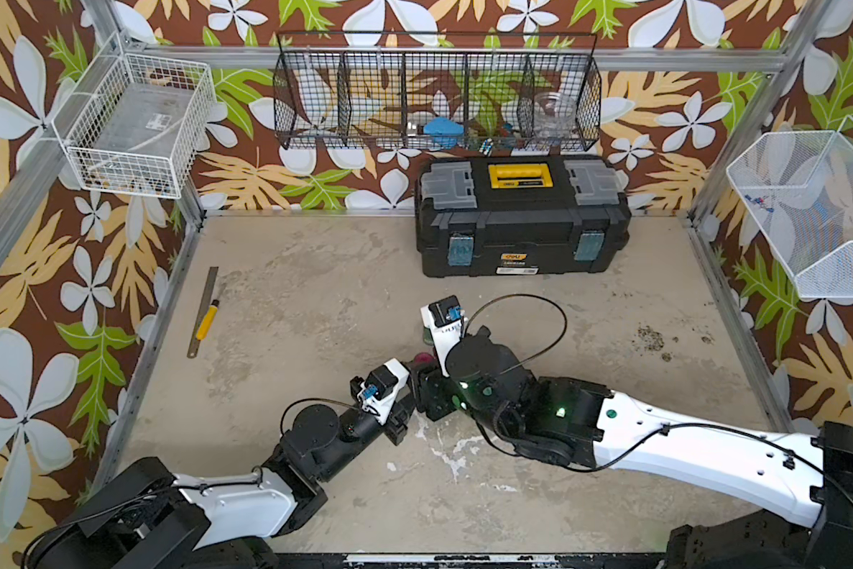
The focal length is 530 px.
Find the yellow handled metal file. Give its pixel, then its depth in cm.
(210, 308), 105.6 cm
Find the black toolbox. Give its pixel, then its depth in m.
(475, 215), 0.986 m
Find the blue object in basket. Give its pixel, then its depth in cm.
(447, 132), 95.9 cm
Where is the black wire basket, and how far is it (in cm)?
(407, 91), 98.8 cm
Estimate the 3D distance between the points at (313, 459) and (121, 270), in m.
0.585
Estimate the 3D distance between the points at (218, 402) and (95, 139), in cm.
48.2
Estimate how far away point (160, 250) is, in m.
1.123
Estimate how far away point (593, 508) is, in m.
0.835
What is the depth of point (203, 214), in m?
1.252
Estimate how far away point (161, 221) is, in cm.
112.8
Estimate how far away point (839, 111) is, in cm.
84.9
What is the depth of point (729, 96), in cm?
103.8
